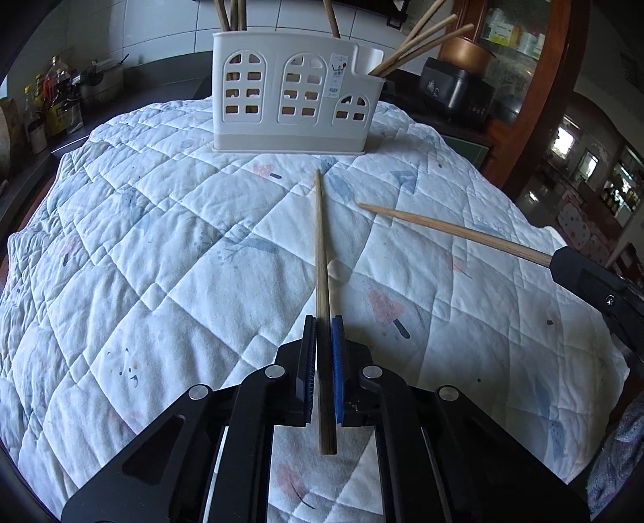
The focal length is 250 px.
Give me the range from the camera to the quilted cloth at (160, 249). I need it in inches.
5.9

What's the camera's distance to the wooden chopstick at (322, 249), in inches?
6.5

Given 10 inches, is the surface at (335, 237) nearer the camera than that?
Yes

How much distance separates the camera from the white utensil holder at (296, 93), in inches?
8.4

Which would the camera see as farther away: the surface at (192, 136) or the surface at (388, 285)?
surface at (192, 136)

